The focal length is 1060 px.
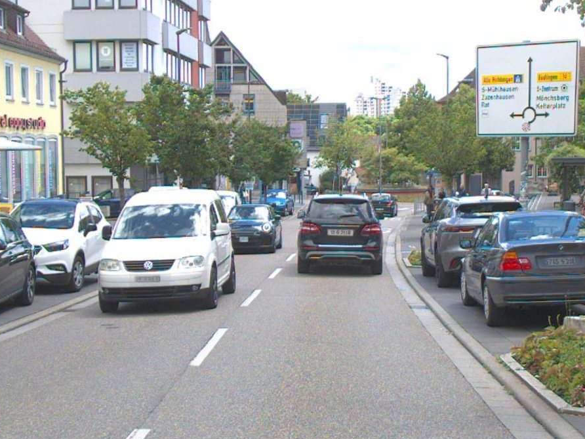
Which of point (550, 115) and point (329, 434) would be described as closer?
point (329, 434)

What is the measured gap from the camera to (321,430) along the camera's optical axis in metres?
7.55

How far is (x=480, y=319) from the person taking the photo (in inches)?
569

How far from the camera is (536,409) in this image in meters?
8.44

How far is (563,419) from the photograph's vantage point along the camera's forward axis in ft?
25.9

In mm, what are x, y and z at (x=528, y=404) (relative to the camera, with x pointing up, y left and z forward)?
(-1451, -1938, 8630)

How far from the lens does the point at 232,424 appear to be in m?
7.79

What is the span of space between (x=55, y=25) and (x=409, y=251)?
40525mm

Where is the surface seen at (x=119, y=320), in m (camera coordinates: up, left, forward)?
(-1.34, 2.42, 14.90)

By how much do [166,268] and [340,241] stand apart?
288 inches

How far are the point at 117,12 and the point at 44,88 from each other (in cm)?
1567

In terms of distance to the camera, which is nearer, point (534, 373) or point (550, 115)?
point (534, 373)

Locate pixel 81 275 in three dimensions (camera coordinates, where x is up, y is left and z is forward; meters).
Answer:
(-0.99, 3.92, 19.93)

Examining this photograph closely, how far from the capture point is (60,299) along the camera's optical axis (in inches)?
735

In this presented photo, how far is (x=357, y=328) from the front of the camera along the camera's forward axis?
44.4ft

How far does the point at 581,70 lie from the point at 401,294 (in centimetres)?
701

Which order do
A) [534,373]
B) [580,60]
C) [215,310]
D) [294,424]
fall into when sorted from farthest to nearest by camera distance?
[580,60], [215,310], [534,373], [294,424]

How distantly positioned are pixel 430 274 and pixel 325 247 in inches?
93.1

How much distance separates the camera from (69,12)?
65.6 metres

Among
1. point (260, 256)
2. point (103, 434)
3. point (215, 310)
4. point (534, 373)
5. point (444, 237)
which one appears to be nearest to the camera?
point (103, 434)

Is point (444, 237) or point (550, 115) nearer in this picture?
point (444, 237)

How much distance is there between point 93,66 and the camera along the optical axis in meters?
65.6

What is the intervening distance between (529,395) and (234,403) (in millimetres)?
2493
